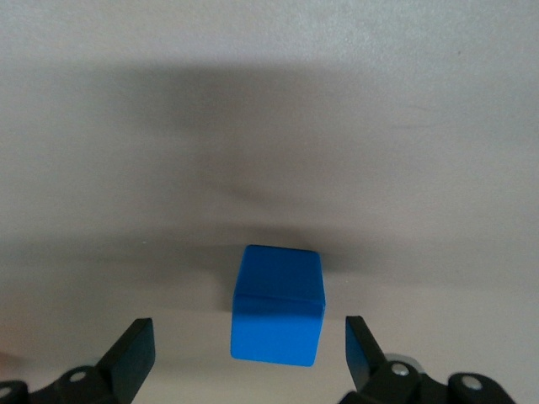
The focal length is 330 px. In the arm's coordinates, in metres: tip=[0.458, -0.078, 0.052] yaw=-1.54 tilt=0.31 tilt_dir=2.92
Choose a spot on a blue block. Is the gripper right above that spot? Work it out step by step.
Blue block: at (280, 299)
Where the gripper would land: (251, 312)
Gap right in the image ≈ 0.015 m
Gap up in the image ≈ 0.009 m
Image right, in the arm's axes = (cos(yaw), sin(yaw)) = (cos(-1.54), sin(-1.54)) = (0.031, -1.000)
Image up, in the arm's axes = (-sin(yaw), cos(yaw)) = (1.000, 0.031)
Move = gap right × image right + gap up × image up = 0.015 × (0.031, -1.000) + 0.009 × (1.000, 0.031) = (0.009, -0.015) m
Target = tip + move = (0.458, -0.078) + (0.009, -0.015) = (0.467, -0.093) m
Distance to move = √(0.009² + (-0.015)²) = 0.017 m
Lined up (within 0.02 m)? 0.017 < 0.02, so yes
